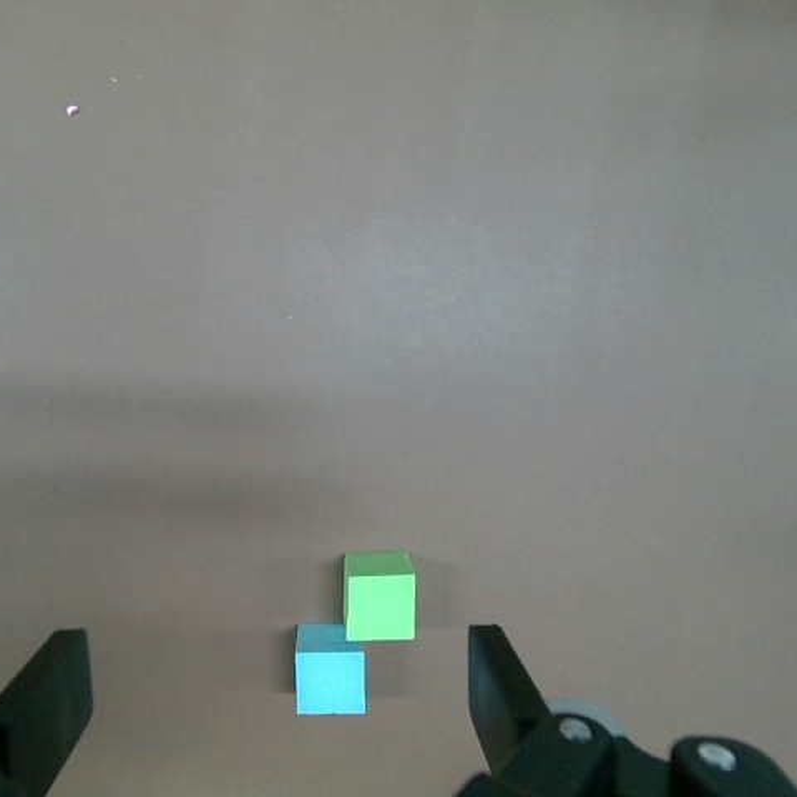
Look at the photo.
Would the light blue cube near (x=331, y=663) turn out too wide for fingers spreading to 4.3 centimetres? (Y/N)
Y

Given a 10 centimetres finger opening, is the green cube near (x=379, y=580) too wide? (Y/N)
N

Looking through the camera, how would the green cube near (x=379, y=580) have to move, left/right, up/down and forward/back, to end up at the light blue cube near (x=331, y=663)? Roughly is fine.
left 4 centimetres, down 8 centimetres and forward 1 centimetre

